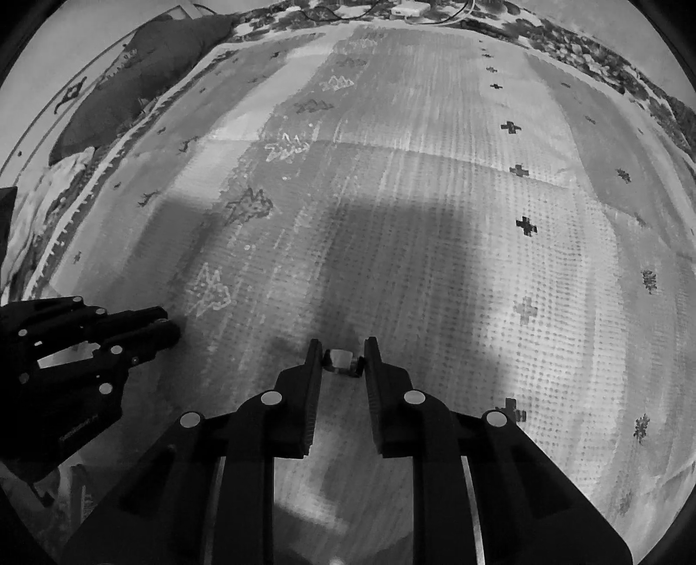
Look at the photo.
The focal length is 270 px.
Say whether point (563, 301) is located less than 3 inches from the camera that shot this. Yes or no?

No

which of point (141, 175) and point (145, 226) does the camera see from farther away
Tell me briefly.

That's point (141, 175).

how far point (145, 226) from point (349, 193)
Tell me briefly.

My estimate is 7.5 inches.

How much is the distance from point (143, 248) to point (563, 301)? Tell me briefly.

About 12.5 inches, straight-line.

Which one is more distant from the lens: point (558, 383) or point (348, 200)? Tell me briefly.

Point (348, 200), by depth.

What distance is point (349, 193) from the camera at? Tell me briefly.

Its depth is about 6.8 inches.

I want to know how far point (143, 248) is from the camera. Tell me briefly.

Estimated at 7.3 inches.

